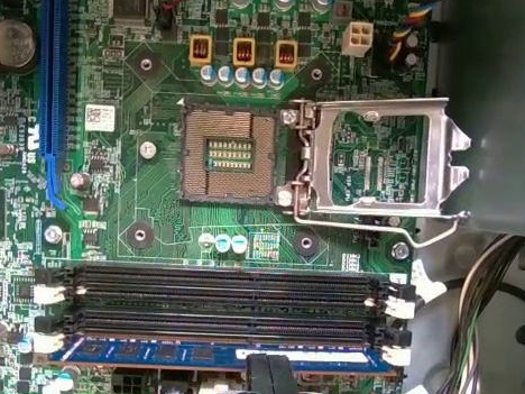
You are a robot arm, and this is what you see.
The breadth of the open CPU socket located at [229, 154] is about 4.0 cm.
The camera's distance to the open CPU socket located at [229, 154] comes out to 19.7 cm.
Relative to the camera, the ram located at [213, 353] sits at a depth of 18.5 cm.
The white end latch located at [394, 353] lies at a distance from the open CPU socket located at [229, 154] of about 11.2 cm.
